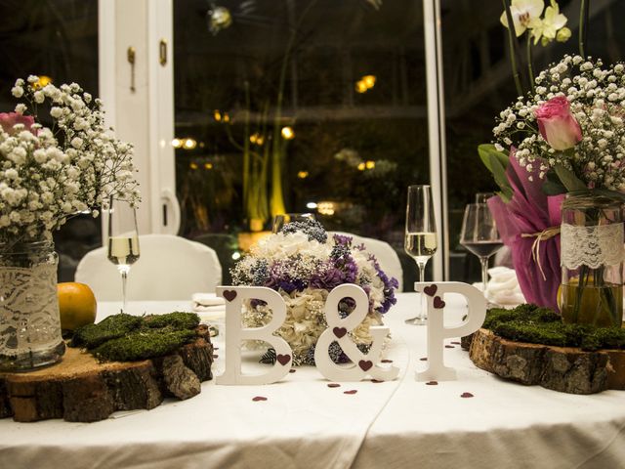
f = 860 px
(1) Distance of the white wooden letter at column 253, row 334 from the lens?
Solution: 1077mm.
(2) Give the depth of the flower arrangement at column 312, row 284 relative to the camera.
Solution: 1147mm.
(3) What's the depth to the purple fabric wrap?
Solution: 1236mm.
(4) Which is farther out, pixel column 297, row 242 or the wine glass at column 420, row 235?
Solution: The wine glass at column 420, row 235.
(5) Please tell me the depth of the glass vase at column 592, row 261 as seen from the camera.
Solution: 1081mm.
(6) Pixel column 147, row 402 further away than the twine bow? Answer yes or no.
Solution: No.
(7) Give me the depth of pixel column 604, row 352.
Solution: 1002mm.
